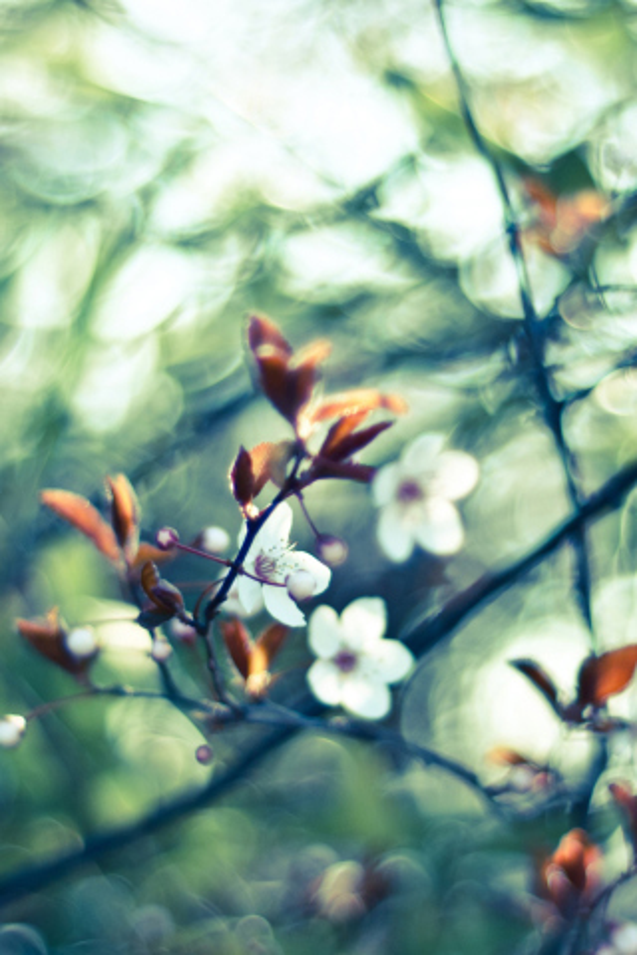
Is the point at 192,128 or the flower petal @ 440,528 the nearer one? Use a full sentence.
Of the point at 192,128 and the flower petal @ 440,528, the camera is closer to the flower petal @ 440,528.
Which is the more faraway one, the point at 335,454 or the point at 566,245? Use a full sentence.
Of the point at 335,454 and the point at 566,245, the one sitting further away is the point at 566,245.
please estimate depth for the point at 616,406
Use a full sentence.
From the lens, the point at 616,406 is about 260 mm away.
